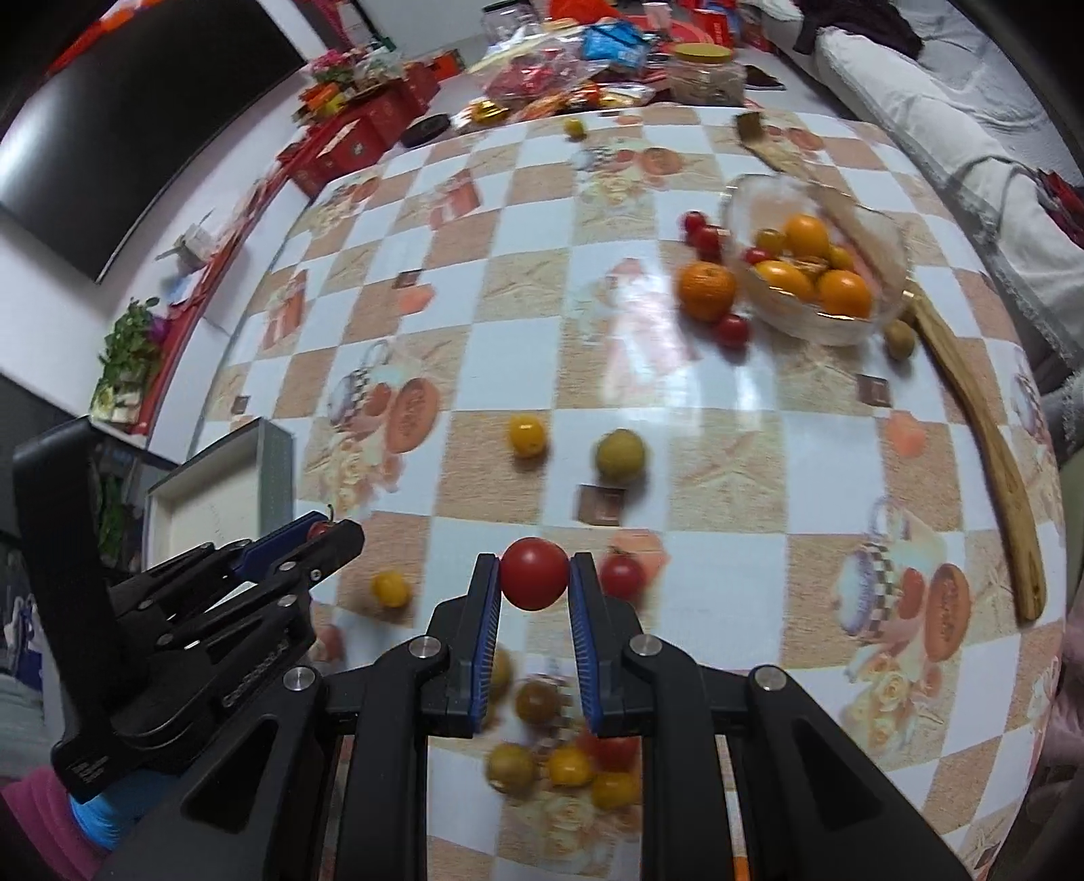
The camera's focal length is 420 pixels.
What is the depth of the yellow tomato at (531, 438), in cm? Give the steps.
Physical span: about 2.2 cm
Opposite edges: (507, 438), (549, 438)
Span in pixels = 549 - 507 = 42 px
Depth = focal length * physical span / span in pixels = 420 * 2.2 / 42 = 22.0 cm
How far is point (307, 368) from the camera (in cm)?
31.7
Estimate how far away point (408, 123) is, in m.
1.71
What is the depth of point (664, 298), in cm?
23.5
